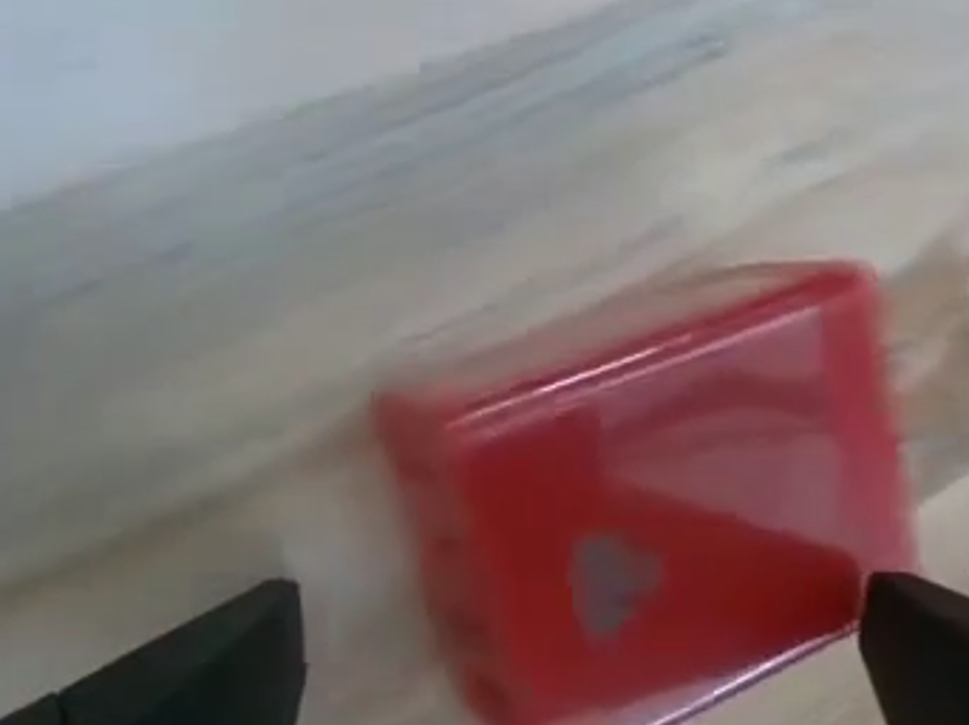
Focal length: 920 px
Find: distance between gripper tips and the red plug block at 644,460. 20 mm
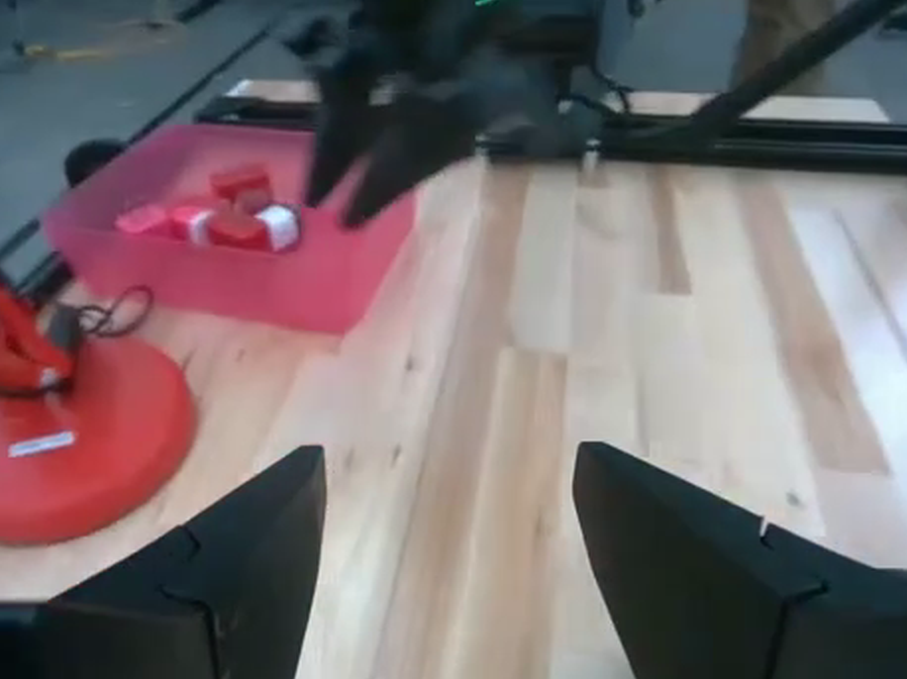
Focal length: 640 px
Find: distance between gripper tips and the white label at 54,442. 335 mm
